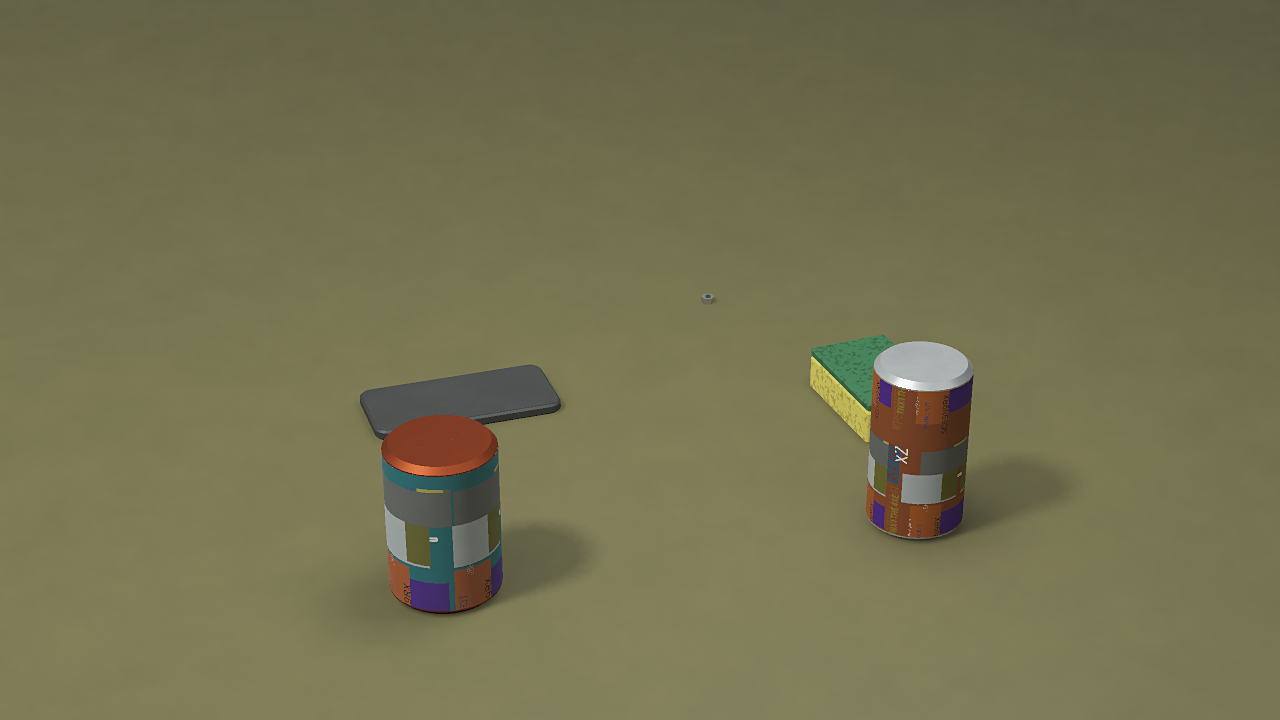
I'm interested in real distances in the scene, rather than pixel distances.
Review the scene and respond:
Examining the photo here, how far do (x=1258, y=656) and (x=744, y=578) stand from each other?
1.081ft

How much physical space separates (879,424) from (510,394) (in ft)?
1.051

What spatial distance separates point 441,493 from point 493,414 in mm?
266

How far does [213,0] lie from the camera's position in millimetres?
2514

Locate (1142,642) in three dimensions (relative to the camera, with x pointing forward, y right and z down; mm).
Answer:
(1431, 317, 178)

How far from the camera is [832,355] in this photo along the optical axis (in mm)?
1702

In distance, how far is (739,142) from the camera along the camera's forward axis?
7.064 ft

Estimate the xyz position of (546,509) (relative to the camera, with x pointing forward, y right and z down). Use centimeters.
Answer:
(157.2, -6.5, 10.4)

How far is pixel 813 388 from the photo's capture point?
1.720m

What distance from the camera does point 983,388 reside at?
5.659 ft

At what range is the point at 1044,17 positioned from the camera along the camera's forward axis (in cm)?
246.2

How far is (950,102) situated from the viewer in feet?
7.358

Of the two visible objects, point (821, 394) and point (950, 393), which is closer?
point (950, 393)

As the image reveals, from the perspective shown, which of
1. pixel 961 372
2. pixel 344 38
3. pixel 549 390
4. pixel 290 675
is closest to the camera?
pixel 290 675

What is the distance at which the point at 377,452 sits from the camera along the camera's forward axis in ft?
5.384

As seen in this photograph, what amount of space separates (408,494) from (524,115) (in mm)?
860

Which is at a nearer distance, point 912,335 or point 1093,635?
point 1093,635

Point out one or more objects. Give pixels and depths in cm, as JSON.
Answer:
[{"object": "phone", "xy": [463, 398], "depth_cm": 169.5}]
